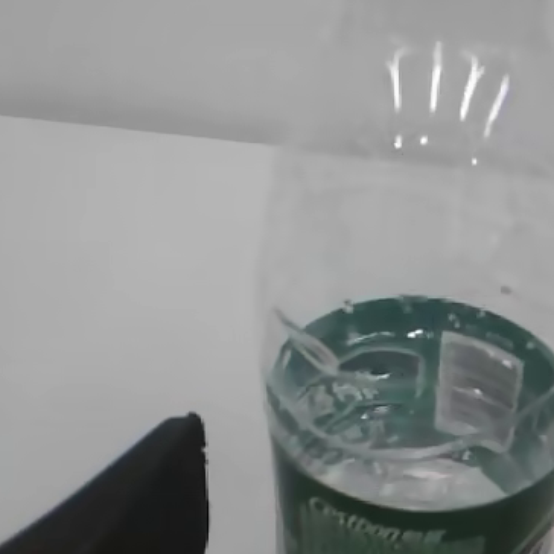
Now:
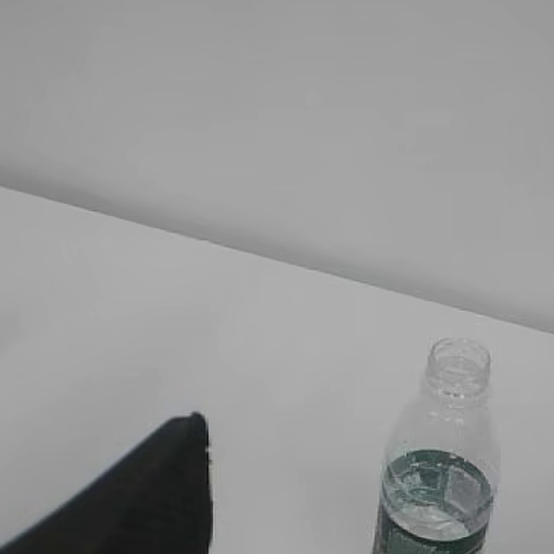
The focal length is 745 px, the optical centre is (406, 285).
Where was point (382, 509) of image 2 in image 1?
[274, 452]
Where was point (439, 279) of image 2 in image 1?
[361, 124]
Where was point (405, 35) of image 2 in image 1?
out of view
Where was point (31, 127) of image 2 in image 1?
out of view
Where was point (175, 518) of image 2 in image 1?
on the gripper
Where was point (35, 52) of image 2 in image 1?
out of view
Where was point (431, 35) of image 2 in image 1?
out of view
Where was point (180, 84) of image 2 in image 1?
out of view
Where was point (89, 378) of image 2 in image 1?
out of view
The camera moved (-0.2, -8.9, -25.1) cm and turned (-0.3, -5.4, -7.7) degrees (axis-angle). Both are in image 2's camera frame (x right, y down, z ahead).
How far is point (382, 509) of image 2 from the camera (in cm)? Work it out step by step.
Match in image 1: (274, 452)
Lens distortion: small
With the camera's turn undone = (274, 452) rotated by (0.3, 5.4, 7.7) degrees = (325, 431)
Parallax in y = 431 − 509 = -78 px
Pixels from centre = 431 − 285 = 146 px
Depth = (focal length × move down − pixels from centre × move ahead) / parallax = (745 × (-8.9) − 146 × (-25.1)) / (-78) = (-6630.5 − (-3664.6)) / (-78) = -2965.9 / (-78) = 38.0 cm
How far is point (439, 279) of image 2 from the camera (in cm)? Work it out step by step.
Match in image 1: (361, 124)
Lens distortion: small
With the camera's turn undone = (361, 124) rotated by (0.3, 5.4, 7.7) degrees = (453, 120)
Parallax in y = 120 − 279 = -159 px
Pixels from centre = 120 − 285 = -165 px
Depth = (focal length × move down − pixels from centre × move ahead) / parallax = (745 × (-8.9) − (-165) × (-25.1)) / (-159) = (-6630.5 − 4141.5) / (-159) = -10772 / (-159) = 67.7 cm
